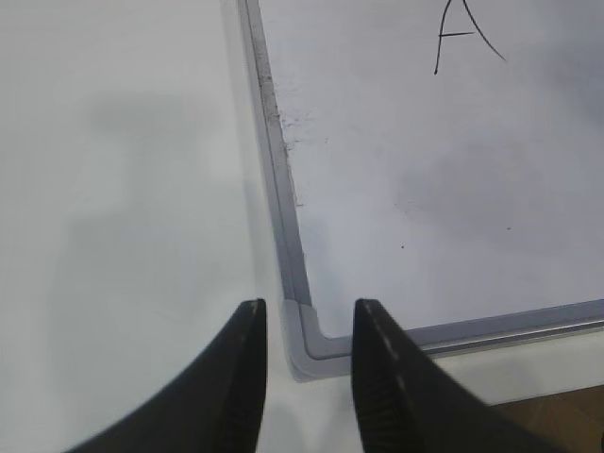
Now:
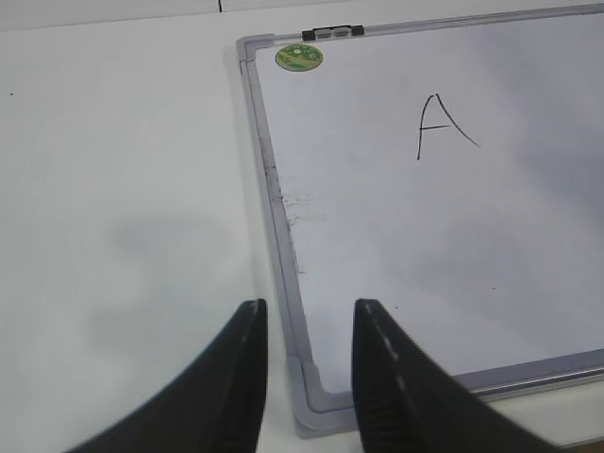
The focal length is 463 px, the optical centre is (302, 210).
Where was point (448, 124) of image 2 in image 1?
[472, 30]
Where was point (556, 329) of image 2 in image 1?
[570, 275]
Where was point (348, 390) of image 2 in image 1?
[347, 338]
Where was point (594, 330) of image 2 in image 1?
out of view
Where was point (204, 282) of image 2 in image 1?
[192, 213]
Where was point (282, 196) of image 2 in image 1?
[279, 115]
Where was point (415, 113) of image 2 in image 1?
[436, 17]
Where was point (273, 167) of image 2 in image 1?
[268, 78]
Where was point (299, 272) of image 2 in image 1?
[297, 205]
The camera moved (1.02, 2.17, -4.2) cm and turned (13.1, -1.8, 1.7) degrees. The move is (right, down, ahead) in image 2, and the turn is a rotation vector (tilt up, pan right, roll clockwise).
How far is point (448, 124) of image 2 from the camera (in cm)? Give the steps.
In image 1: (472, 30)
Lens distortion: small
Without the rotation = (472, 30) rotated by (-13.1, 1.8, -1.7) degrees = (474, 138)
Shift in x = 474 - 448 = 26 px
Pixels from centre = 474 - 302 = 172 px
Depth = (focal length * move right - pixels from centre * move ahead) / shift = (463 * 1.02 - 172 * (-4.2)) / 26 = (472.26 - (-722.4)) / 26 = 1194.66 / 26 = 45.9 cm
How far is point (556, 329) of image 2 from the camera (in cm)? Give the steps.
In image 1: (570, 275)
Lens distortion: small
Without the rotation = (570, 275) rotated by (-13.1, 1.8, -1.7) degrees = (610, 382)
Shift in x = 610 - 556 = 54 px
Pixels from centre = 610 - 302 = 308 px
Depth = (focal length * move right - pixels from centre * move ahead) / shift = (463 * 1.02 - 308 * (-4.2)) / 54 = (472.26 - (-1293.6)) / 54 = 1765.86 / 54 = 32.7 cm
